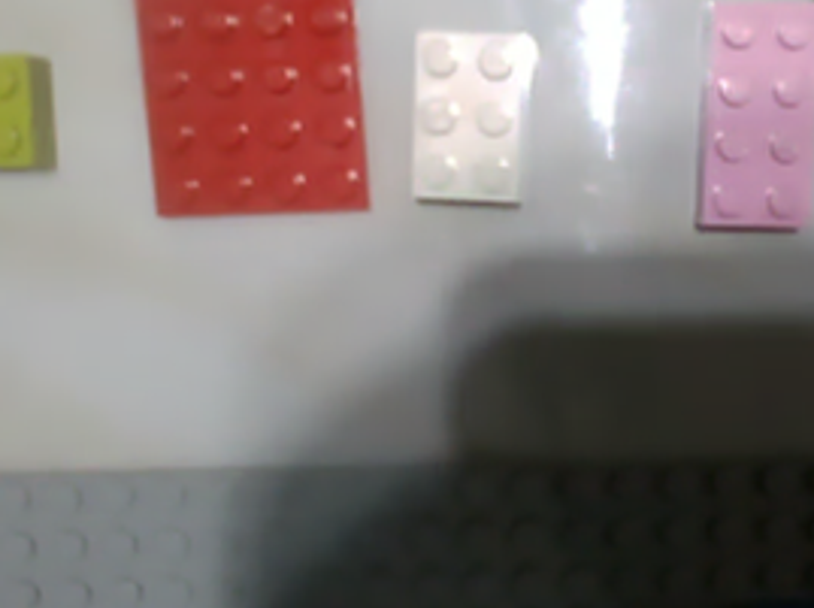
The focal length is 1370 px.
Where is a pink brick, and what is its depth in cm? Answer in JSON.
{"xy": [764, 34], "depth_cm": 20.0}
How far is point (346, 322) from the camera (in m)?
0.213
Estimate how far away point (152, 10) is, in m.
0.202
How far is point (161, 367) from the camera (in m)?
0.214
